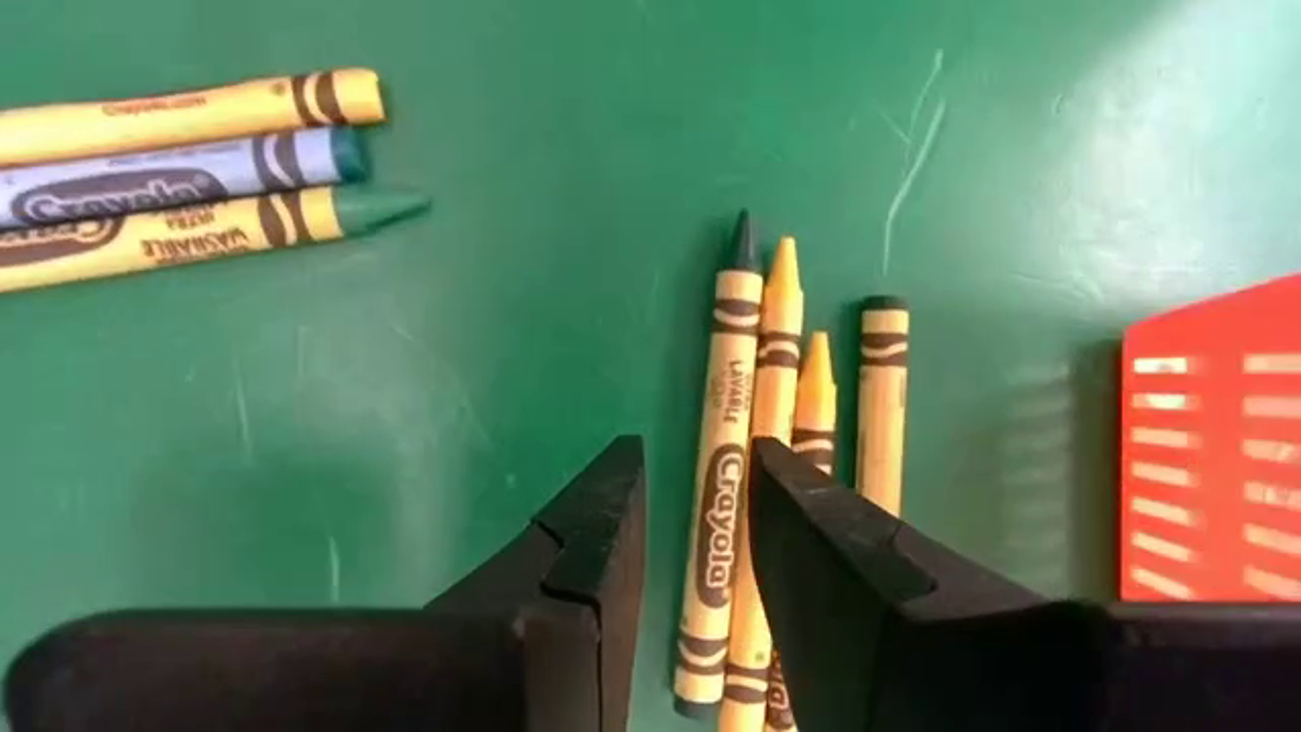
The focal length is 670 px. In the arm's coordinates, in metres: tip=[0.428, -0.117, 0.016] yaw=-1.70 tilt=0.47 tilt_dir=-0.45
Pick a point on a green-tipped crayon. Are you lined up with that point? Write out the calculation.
Green-tipped crayon: pixel (724, 499)
Going straight down, the gripper lands at: (693, 469)
Gap right in the image ≈ 0.006 m
Gap up in the image ≈ -0.005 m
Image right, in the arm's axes = (cos(yaw), sin(yaw)) = (cos(-1.70), sin(-1.70)) = (-0.129, -0.992)
Image up, in the arm's axes = (-sin(yaw), cos(yaw)) = (0.992, -0.129)
Move = gap right · image right + gap up · image up = 0.006 · (-0.129, -0.992) + (-0.005) · (0.992, -0.129) = (-0.006, -0.005) m
New position = tip + move = (0.428, -0.117) + (-0.006, -0.005) = (0.422, -0.122) m
Distance to move = √((-0.006)² + (-0.005)²) = 0.008 m
Lined up (within 0.02 m)? 0.008 < 0.02, so yes
